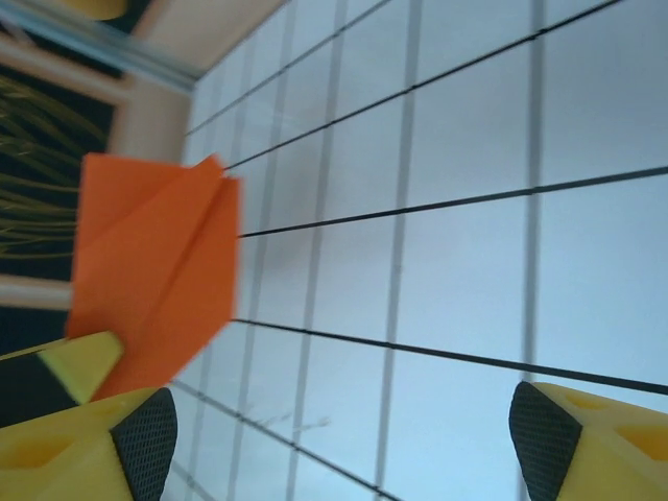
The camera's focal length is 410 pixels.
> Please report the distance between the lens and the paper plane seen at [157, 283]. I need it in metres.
Close to 0.244 metres.
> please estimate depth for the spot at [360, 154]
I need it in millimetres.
It's 358 millimetres away.
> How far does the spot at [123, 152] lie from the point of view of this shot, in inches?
27.7 inches or so.
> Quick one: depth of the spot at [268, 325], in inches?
The camera is 16.7 inches from the spot at [268, 325].
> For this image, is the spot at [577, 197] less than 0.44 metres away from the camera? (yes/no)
yes
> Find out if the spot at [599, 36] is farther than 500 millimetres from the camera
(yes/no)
no
